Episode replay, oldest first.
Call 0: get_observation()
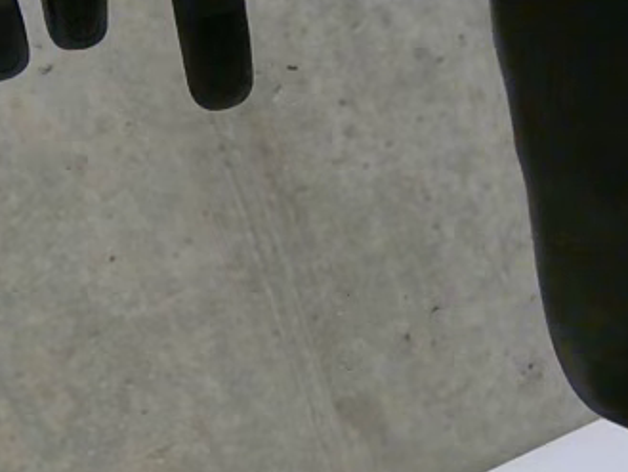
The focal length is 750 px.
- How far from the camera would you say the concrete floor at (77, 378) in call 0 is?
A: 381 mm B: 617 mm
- B
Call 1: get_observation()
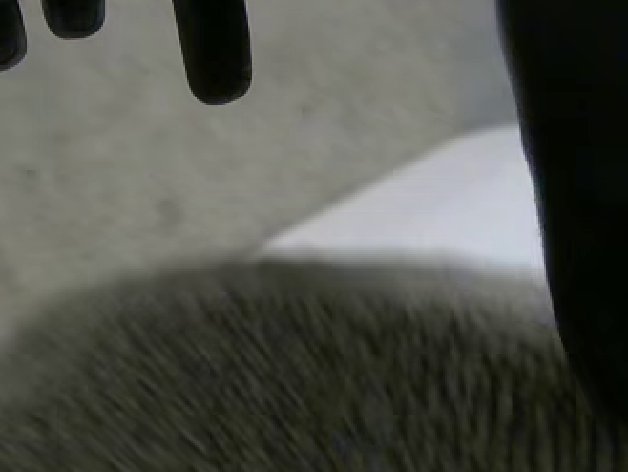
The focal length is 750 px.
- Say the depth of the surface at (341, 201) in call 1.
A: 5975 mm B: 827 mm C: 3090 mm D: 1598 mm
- B
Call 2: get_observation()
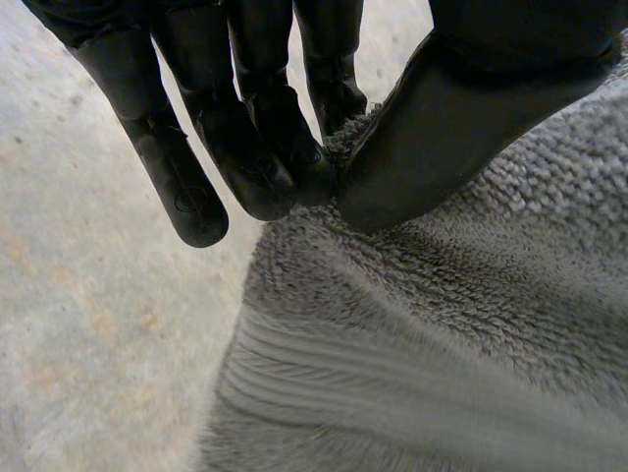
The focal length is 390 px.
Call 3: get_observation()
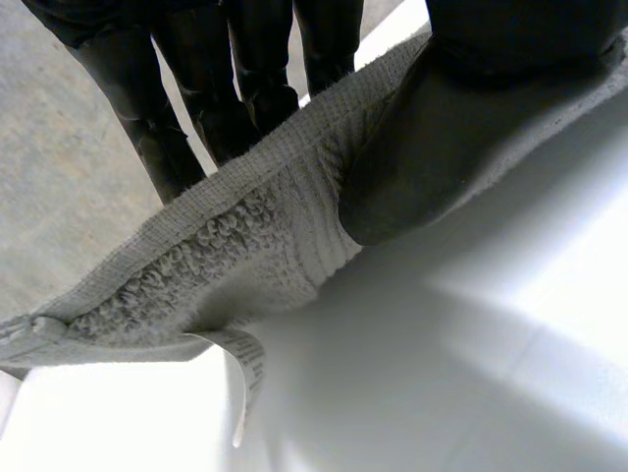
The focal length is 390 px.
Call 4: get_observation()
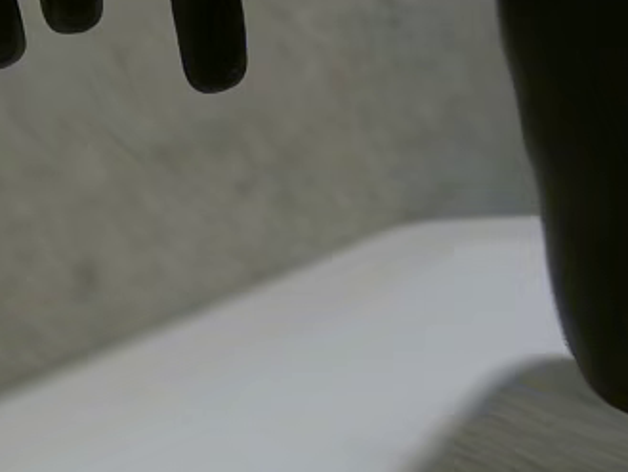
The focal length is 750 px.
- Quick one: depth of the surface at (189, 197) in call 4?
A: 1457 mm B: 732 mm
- B
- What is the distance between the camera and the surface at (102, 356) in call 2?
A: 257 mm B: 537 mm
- B
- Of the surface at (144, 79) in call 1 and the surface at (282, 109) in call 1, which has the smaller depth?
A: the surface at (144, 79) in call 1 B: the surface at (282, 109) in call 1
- A
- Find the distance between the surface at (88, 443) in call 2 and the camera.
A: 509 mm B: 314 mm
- A
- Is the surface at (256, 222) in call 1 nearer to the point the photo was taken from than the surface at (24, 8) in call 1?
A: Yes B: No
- B
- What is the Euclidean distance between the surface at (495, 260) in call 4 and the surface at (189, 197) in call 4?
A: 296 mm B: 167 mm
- A
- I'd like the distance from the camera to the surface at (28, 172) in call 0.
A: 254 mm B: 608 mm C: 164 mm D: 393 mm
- B
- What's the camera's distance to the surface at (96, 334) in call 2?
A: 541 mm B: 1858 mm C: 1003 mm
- A
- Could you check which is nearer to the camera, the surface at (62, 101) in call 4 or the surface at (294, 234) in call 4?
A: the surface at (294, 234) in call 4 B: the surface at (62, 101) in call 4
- B
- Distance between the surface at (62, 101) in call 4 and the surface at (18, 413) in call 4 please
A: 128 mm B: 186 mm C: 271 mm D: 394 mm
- C
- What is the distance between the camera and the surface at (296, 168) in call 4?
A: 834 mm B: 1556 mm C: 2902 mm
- A
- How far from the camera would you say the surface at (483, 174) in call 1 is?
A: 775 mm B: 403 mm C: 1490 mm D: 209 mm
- A
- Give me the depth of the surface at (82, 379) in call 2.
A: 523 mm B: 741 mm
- A
